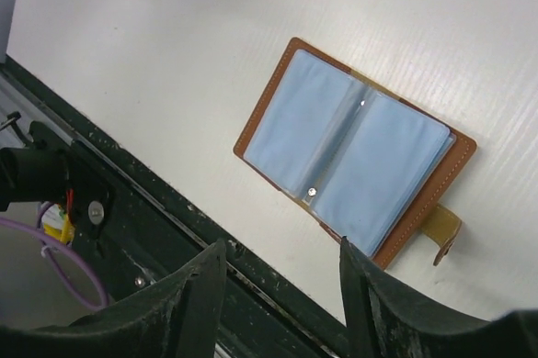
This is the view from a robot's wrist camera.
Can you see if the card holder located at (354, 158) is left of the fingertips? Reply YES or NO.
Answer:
NO
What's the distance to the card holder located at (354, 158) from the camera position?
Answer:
approx. 242mm
